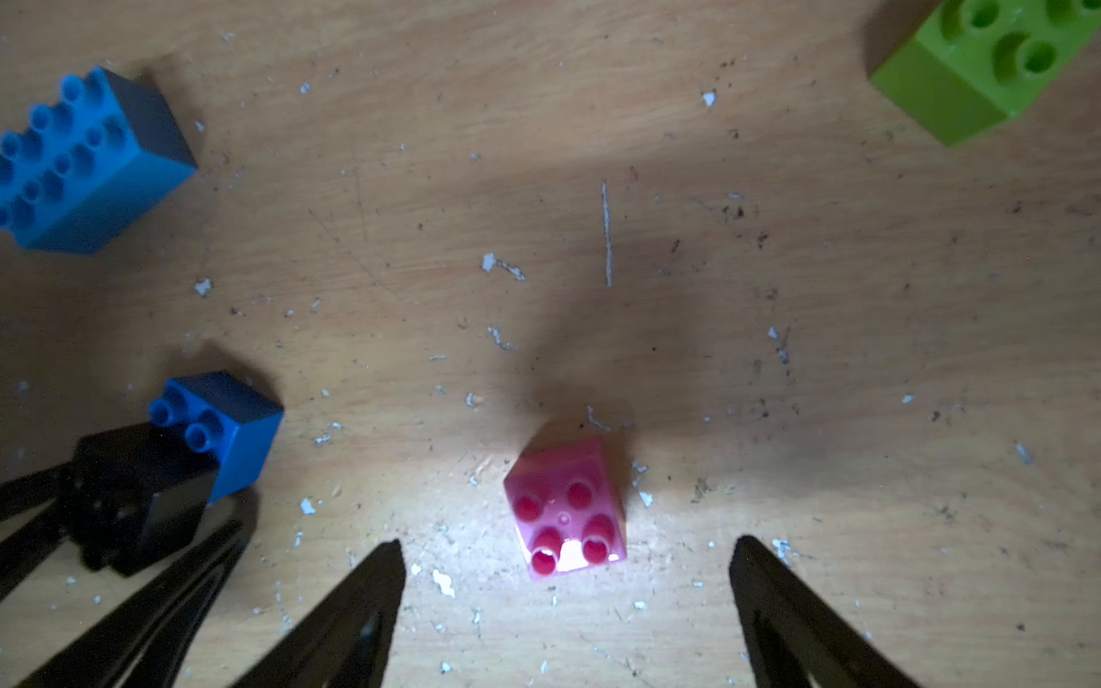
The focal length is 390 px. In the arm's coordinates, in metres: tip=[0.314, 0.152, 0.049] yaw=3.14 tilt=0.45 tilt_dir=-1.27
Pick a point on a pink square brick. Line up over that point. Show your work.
Pink square brick: at (563, 497)
Going straight down, the gripper lands at: (567, 519)
Offset right in the image ≈ -0.001 m
Offset up in the image ≈ 0.007 m
Image right, in the arm's axes = (cos(yaw), sin(yaw)) = (cos(3.14), sin(3.14)) = (-1.000, 0.002)
Image up, in the arm's axes = (-sin(yaw), cos(yaw)) = (-0.002, -1.000)
Move = offset right × image right + offset up × image up = -0.001 × (-1.000, 0.002) + 0.007 × (-0.002, -1.000) = (0.001, -0.007) m
Goal = tip + move = (0.314, 0.152) + (0.001, -0.007) = (0.315, 0.145) m
Length of the move = √(0.001² + (-0.007)²) = 0.007 m
Already lined up (within 0.02 m)? 0.007 < 0.02, so yes
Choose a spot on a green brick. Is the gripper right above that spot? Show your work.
Green brick: at (988, 51)
Going straight down, the gripper lands at: (567, 519)
Offset right in the image ≈ 0.104 m
Offset up in the image ≈ 0.118 m
Image right, in the arm's axes = (cos(yaw), sin(yaw)) = (cos(3.14), sin(3.14)) = (-1.000, 0.002)
Image up, in the arm's axes = (-sin(yaw), cos(yaw)) = (-0.002, -1.000)
Move = offset right × image right + offset up × image up = 0.104 × (-1.000, 0.002) + 0.118 × (-0.002, -1.000) = (-0.104, -0.118) m
Goal = tip + move = (0.314, 0.152) + (-0.104, -0.118) = (0.210, 0.034) m
Length of the move = √((-0.104)² + (-0.118)²) = 0.157 m
Lined up (within 0.02 m)? 0.157 ≥ 0.02, so no
